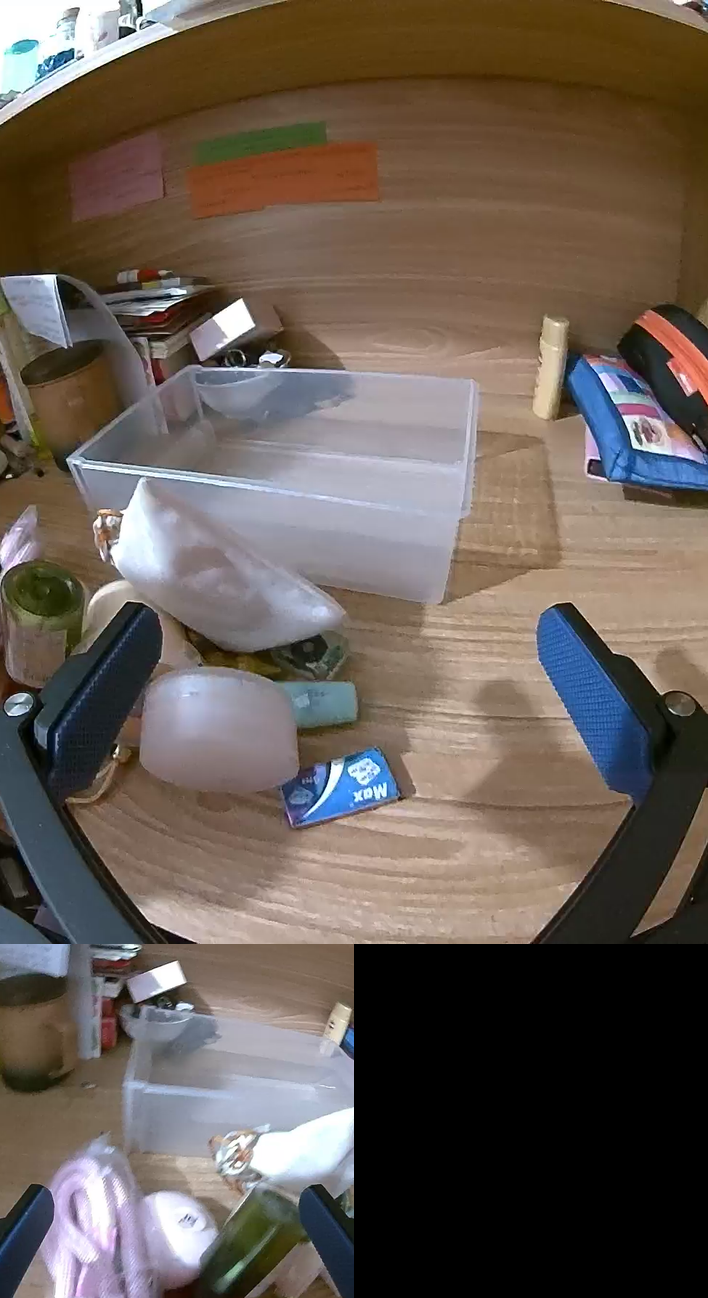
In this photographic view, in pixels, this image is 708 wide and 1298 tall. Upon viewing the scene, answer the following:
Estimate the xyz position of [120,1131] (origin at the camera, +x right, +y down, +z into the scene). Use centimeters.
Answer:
(-5.4, 1.0, 28.1)

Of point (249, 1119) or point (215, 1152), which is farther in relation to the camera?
point (249, 1119)

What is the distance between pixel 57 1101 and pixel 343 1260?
0.30 metres

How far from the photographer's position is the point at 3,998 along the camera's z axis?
22.6 cm

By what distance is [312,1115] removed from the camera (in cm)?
23.0

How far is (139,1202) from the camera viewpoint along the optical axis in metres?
0.17

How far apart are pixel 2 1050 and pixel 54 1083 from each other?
0.07m

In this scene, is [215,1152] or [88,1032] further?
[88,1032]

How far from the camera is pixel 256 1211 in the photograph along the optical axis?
0.13 meters

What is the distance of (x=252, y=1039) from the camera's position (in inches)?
13.79

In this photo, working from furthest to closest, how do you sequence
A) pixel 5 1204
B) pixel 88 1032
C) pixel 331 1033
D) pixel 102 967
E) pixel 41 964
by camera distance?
pixel 331 1033
pixel 88 1032
pixel 102 967
pixel 41 964
pixel 5 1204

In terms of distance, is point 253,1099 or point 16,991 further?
point 16,991

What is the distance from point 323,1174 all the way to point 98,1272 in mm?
147

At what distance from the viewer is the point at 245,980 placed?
427 mm

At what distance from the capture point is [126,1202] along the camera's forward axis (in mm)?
161

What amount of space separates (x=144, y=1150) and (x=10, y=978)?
0.24 m

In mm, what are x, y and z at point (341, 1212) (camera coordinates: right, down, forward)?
(54, 31, 84)

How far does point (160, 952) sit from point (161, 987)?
0.08 meters

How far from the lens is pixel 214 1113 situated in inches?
8.77

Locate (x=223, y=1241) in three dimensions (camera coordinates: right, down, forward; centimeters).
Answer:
(2.3, 6.2, 14.2)

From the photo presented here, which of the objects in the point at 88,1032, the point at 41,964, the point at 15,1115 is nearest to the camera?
the point at 41,964

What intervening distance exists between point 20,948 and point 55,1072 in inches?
5.34

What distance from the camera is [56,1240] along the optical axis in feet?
0.49
